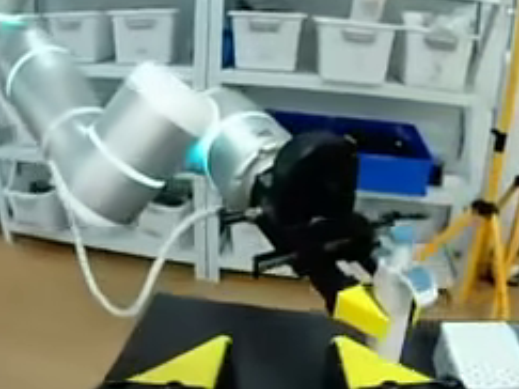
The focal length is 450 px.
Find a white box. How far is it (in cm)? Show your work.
Position in the image: (263, 33)
Opposite edges: (234, 39), (298, 43)
Apparent size = sqrt((298 - 234)^2 + (43 - 39)^2) = 64 px
Real size: about 24.7 cm
Depth = focal length * real size / apparent size = 450 * 24.7 / 64 = 173.7 cm
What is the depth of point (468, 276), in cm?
185.8
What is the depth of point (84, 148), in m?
0.42
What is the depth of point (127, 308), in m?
1.79
